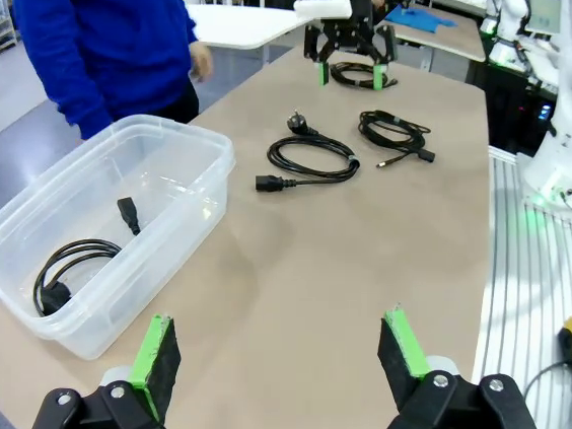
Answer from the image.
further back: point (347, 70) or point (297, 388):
point (347, 70)
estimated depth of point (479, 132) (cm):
75.0
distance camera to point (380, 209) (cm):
55.0
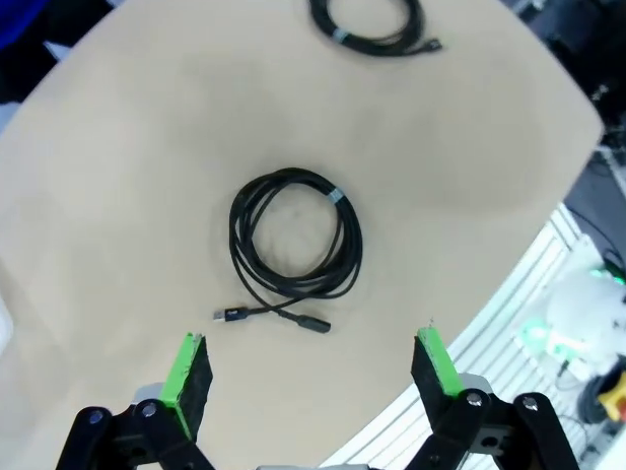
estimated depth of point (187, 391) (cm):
10.7
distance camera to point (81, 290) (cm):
36.0
